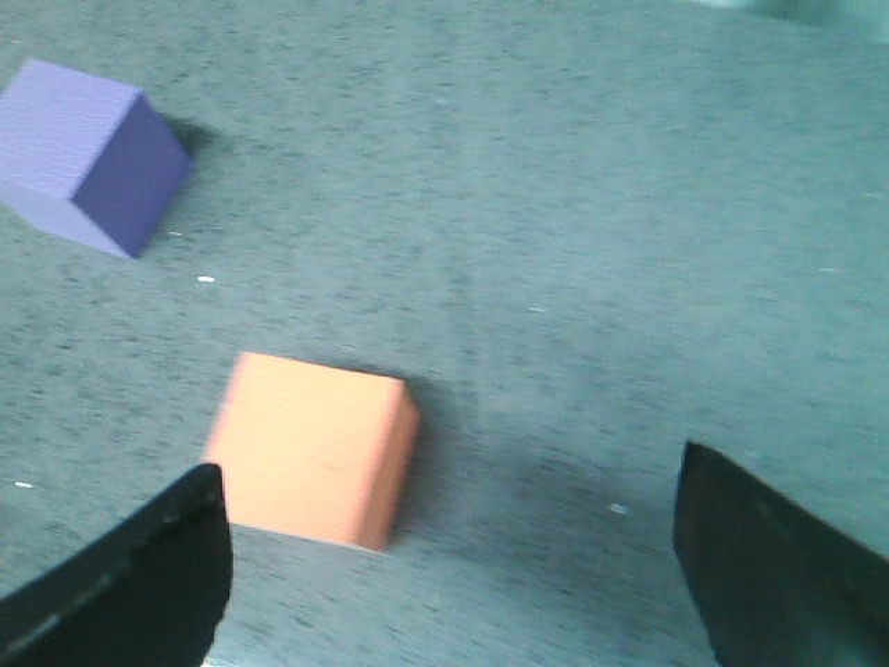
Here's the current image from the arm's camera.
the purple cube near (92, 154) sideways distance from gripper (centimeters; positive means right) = -14.9
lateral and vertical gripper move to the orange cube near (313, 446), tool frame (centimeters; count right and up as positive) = [-4.8, -5.5]
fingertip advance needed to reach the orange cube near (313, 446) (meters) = 0.109
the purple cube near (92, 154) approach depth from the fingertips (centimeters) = 19.3
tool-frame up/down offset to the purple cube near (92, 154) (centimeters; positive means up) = 3.4
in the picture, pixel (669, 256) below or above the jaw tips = above
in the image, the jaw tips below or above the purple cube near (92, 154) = below
